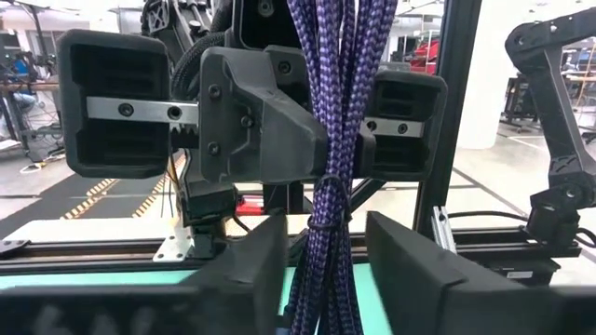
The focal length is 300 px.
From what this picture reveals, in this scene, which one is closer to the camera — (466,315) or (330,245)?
(466,315)

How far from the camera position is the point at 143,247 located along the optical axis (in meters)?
0.52

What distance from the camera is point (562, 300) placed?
3.6 centimetres

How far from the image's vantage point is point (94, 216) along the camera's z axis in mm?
2208

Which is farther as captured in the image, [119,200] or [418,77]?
[119,200]

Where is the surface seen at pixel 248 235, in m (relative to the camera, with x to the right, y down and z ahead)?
(-0.015, 0.018, 0.083)

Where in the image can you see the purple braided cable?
[332, 111]

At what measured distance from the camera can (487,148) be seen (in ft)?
13.20

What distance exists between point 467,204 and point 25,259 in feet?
9.07

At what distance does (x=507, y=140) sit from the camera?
4.37m

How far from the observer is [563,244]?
0.51m

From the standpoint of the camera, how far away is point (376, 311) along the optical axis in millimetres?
404

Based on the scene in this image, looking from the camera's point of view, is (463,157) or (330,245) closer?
(330,245)

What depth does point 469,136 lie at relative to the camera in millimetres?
3761

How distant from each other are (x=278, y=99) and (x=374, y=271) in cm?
6.9

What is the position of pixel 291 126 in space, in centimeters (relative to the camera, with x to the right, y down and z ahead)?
(-0.3, -1.4, 9.8)

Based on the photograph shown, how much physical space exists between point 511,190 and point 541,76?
9.261ft

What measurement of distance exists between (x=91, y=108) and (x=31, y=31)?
5379mm
